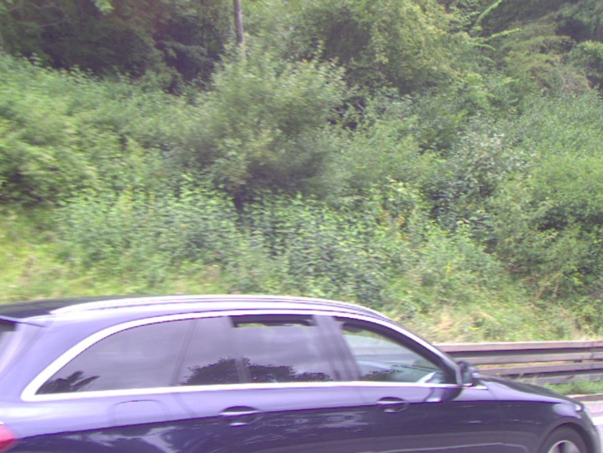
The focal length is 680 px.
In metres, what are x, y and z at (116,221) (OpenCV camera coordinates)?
(-2.88, -0.09, 10.33)

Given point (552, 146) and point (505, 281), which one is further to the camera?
point (552, 146)

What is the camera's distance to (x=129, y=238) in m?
10.5

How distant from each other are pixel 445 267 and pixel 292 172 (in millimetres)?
3535

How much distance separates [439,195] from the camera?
17.2 meters

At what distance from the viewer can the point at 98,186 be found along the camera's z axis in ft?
37.4

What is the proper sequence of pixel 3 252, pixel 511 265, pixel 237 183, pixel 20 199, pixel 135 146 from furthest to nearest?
pixel 511 265 > pixel 237 183 > pixel 135 146 > pixel 20 199 > pixel 3 252

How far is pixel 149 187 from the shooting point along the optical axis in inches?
483

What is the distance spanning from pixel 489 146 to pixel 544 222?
2109 millimetres

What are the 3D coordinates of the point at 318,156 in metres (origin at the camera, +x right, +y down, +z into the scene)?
(0.30, -1.36, 14.36)

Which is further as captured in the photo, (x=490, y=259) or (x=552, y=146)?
(x=552, y=146)

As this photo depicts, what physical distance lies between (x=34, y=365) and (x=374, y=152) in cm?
1215

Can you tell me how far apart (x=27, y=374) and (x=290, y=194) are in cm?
1050

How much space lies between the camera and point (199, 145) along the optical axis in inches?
546

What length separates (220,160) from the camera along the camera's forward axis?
12.8 metres

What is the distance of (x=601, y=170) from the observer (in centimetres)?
1626

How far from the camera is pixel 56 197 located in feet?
36.6

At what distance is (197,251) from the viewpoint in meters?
11.4

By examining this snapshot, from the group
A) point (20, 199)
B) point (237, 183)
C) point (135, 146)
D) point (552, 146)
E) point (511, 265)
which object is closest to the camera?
point (20, 199)

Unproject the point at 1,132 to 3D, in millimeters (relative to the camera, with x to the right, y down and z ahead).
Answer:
(-4809, -1459, 10520)

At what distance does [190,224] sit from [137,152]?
2.10m

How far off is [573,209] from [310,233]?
6645mm
